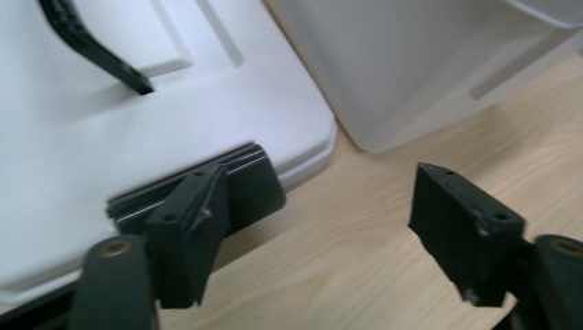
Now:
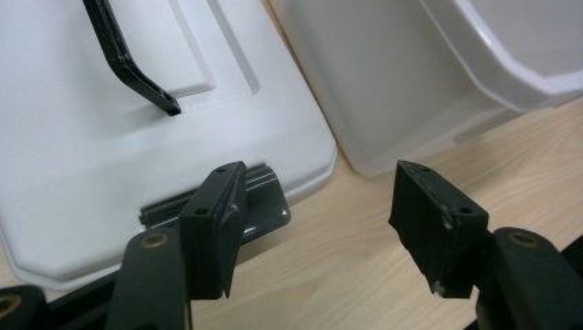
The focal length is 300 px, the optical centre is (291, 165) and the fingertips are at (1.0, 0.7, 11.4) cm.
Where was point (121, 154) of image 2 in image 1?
[83, 140]
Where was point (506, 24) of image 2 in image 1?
out of view
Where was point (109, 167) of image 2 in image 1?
[69, 154]
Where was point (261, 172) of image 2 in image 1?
[249, 151]
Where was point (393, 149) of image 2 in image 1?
[397, 116]
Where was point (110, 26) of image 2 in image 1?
out of view
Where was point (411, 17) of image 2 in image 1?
out of view
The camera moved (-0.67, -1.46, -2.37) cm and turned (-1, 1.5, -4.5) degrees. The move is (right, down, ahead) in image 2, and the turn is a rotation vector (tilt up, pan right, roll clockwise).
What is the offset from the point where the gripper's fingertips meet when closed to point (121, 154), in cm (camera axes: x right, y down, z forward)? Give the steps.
Same point in image 1: (83, 140)
Lens distortion: small
Corrected for the turn = (83, 140) rotated by (1, -1.5, 4.5) degrees = (74, 117)
Parallax in x = 74 - 121 = -47 px
Pixels from centre = 74 - 291 = -217 px
Depth = (focal length · move right - pixels from centre · move ahead) / parallax = (300 · (-0.67) - (-217) · (-2.37)) / (-47) = (-201 - 514.29) / (-47) = -715.29 / (-47) = 15.2 cm
Right of the camera = (x - centre x) · depth / focal length = (121 - 291) · 15.2 / 300 = -8.6 cm
Down from the camera = (y - centre y) · depth / focal length = (154 - 165) · 15.2 / 300 = -0.6 cm
Offset = (right, down, depth) - fingertips = (-8.6, -0.6, 15.2) - (1.0, 0.7, 11.4) = (-9.6, -1.3, 3.8) cm
Between the fingers? no
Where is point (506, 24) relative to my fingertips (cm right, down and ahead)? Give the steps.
Same point in image 1: out of view, so can't triangulate
Estimated depth ≈ 23.1 cm
Right of the camera ≈ 16.8 cm
Down from the camera ≈ -11.0 cm
Offset = (right, down, depth) - fingertips = (16.8, -11.0, 23.1) - (1.0, 0.7, 11.4) = (15.8, -11.7, 11.7) cm
Between the fingers? no
